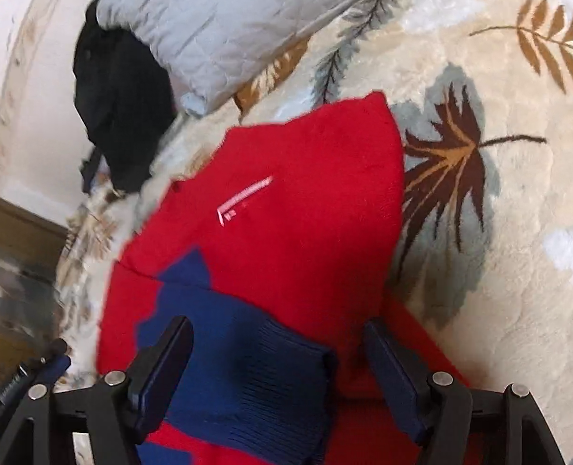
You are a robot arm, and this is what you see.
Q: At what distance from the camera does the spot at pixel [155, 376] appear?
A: 2.9 in
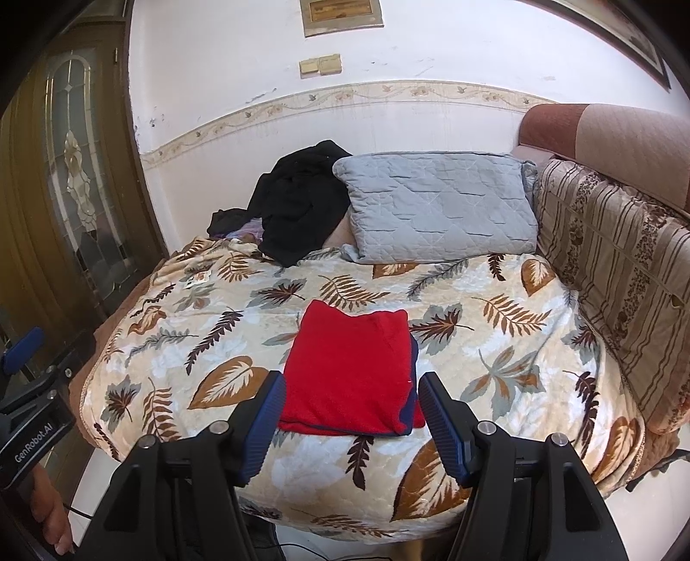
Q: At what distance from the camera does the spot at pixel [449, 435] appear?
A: 3.1 in
